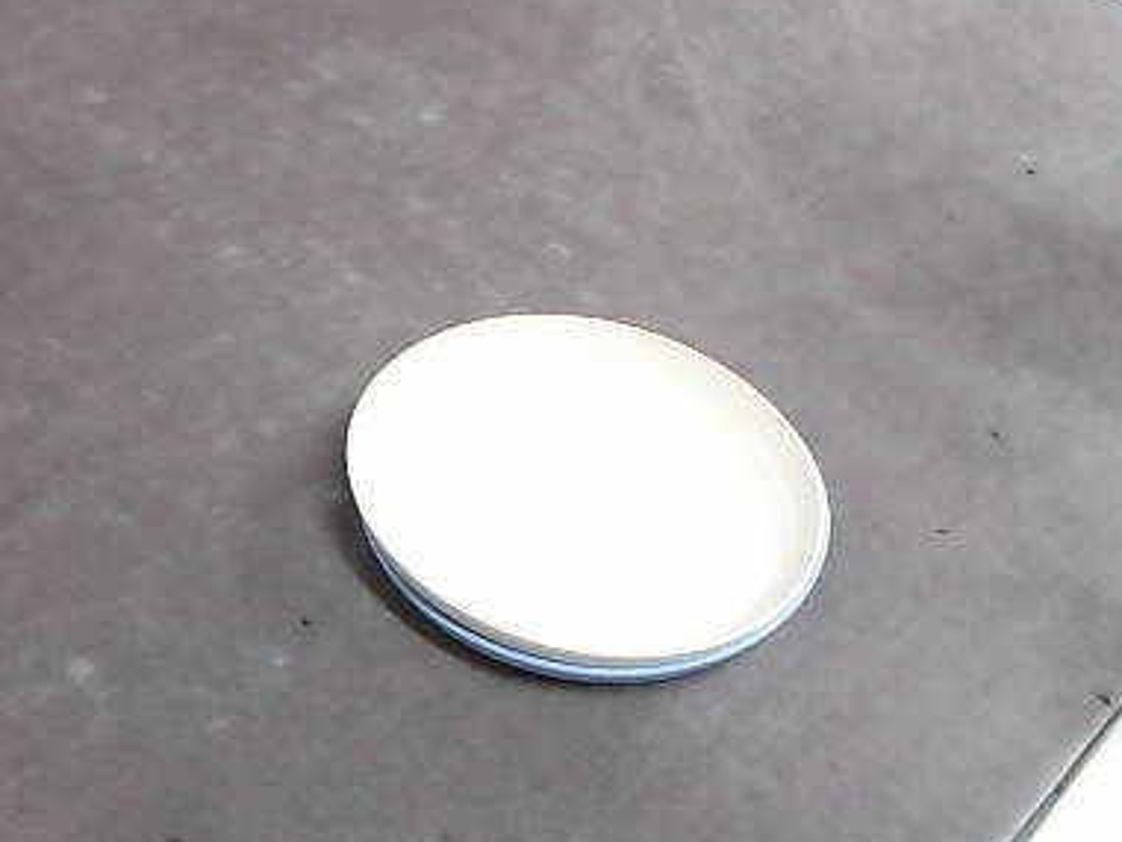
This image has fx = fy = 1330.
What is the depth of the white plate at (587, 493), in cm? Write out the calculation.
Physical size ≈ 19.7 cm
Edge pixels: (354, 491), (823, 491)
Size in pixels = 823 − 354 = 469 px
Depth = focal length × physical size ÷ size in pixels = 1330 × 19.7 ÷ 469 = 55.9 cm
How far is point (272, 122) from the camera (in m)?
0.745
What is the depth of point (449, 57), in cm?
82.2
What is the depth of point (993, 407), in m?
0.686
